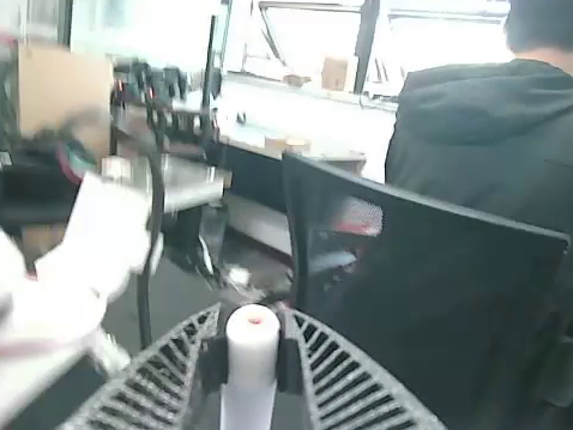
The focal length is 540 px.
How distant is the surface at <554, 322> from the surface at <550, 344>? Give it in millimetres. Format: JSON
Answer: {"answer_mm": 36}
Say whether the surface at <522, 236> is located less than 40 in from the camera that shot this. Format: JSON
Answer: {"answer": true}
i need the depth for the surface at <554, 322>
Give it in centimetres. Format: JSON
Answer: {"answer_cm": 74.0}
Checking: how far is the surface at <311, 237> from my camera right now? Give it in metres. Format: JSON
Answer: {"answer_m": 0.827}
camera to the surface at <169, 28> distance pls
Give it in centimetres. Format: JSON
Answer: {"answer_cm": 303.3}
